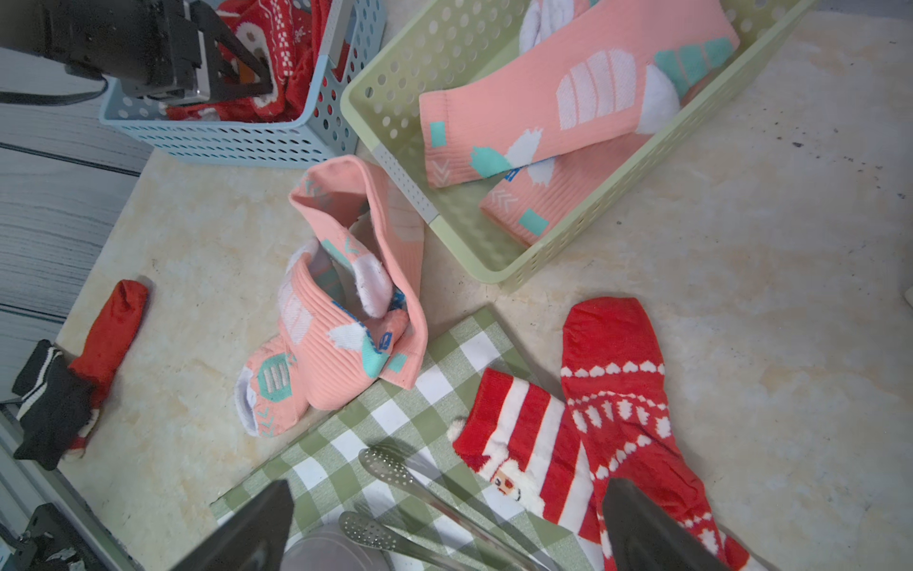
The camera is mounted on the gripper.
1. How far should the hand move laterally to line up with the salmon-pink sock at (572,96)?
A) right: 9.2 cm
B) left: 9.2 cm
A)
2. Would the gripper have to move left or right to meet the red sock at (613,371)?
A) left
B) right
B)
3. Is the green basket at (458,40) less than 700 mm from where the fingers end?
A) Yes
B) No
A)
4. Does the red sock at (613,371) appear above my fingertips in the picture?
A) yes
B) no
A)
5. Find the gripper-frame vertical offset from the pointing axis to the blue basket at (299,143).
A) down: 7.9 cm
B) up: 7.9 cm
B)
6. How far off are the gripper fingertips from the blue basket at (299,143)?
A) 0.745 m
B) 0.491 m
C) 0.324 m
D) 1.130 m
C)
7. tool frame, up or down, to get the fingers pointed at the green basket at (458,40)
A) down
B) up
B)
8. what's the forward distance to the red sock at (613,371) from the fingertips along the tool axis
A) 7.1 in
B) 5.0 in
B)
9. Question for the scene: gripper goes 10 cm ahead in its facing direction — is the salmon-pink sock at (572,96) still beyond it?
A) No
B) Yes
B)
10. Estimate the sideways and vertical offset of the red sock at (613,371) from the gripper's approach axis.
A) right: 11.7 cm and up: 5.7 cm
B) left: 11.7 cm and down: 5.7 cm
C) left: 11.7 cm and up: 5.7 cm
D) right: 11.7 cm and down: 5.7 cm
D)
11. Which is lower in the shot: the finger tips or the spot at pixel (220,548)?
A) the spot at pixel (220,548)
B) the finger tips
A)
